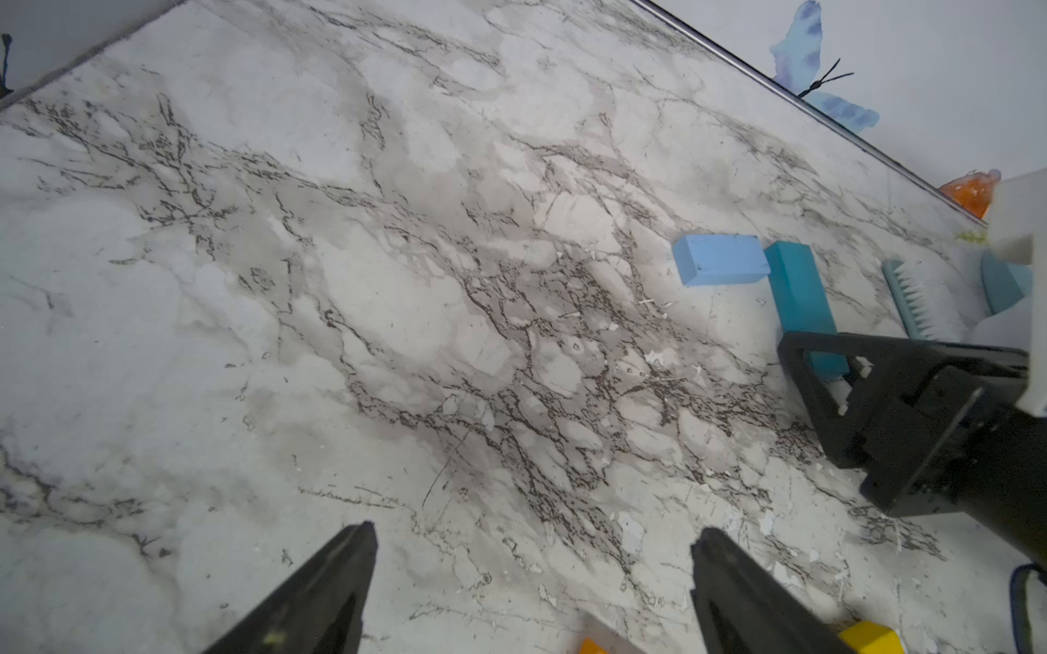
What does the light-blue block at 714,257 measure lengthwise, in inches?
2.5 in
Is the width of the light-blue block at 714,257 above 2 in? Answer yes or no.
no
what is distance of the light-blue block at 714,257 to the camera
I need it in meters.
0.237 m
